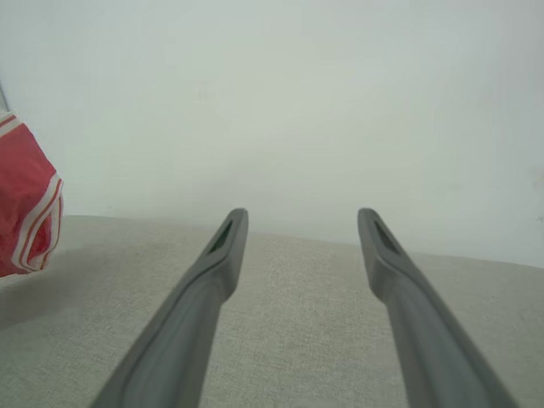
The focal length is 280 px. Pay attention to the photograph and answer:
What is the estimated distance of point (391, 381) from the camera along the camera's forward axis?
0.804 ft

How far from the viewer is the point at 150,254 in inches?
18.48

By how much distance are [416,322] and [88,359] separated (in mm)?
346

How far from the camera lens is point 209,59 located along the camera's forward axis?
2.007ft

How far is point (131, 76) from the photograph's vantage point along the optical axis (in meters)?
0.686

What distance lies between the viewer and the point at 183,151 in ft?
2.352

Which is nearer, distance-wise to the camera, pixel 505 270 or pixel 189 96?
pixel 505 270

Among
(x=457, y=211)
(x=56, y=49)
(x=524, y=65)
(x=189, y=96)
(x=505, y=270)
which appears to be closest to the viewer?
(x=505, y=270)

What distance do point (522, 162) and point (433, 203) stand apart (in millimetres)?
182

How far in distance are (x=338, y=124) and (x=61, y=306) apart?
54.6cm

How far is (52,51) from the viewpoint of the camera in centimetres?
73.0

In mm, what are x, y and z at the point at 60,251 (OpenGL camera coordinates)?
(-362, -82, -500)

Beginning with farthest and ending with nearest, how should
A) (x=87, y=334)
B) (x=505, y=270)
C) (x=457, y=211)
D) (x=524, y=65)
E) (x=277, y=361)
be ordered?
(x=457, y=211) > (x=524, y=65) > (x=505, y=270) > (x=87, y=334) > (x=277, y=361)

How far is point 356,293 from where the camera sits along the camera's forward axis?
356 mm

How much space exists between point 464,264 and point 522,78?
14.14 inches

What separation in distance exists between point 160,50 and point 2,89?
1.861ft

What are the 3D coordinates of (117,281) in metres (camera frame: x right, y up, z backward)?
(-0.217, -0.109, -0.408)

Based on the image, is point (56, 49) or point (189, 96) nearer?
point (189, 96)

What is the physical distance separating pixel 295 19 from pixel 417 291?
1.969 feet

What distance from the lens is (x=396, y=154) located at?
55.9 cm

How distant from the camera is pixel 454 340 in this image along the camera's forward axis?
0.057 meters

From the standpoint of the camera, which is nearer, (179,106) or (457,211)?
(457,211)

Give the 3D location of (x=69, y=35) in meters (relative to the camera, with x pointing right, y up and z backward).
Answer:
(-0.497, 0.414, -0.699)
